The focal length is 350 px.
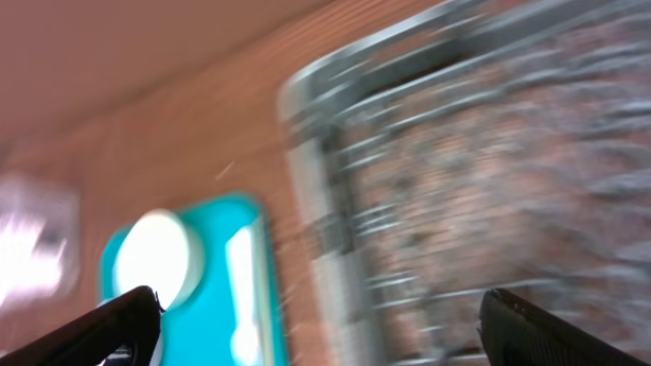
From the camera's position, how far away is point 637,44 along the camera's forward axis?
0.28m

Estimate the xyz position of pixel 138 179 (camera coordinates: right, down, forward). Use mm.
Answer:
(-296, -5, 537)

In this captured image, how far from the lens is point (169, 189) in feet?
1.66

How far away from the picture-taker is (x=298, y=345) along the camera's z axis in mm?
382

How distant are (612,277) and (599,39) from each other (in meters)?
0.20

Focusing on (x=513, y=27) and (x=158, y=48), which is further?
(x=158, y=48)

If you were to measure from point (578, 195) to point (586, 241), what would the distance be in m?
0.04

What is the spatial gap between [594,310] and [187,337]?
17.39 inches

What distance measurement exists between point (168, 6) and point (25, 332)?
62.6 centimetres

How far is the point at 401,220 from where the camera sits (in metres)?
0.35

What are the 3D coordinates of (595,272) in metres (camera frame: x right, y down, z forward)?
(0.212, 0.070, 0.273)

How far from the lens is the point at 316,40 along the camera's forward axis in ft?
1.42

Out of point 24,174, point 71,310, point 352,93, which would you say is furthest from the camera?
point 24,174

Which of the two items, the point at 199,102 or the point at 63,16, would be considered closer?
the point at 63,16

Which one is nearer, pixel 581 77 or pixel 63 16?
pixel 581 77

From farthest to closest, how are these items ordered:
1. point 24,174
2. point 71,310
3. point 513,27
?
point 24,174, point 71,310, point 513,27

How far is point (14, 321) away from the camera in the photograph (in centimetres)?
62.3

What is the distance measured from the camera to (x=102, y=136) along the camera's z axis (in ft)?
1.95

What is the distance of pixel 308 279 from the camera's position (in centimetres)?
38.9

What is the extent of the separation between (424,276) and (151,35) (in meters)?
0.44

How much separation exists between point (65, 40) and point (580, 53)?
22.32 inches

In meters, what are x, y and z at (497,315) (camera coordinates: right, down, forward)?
(0.043, 0.033, 0.087)

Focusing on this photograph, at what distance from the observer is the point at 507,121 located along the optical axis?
1.060ft
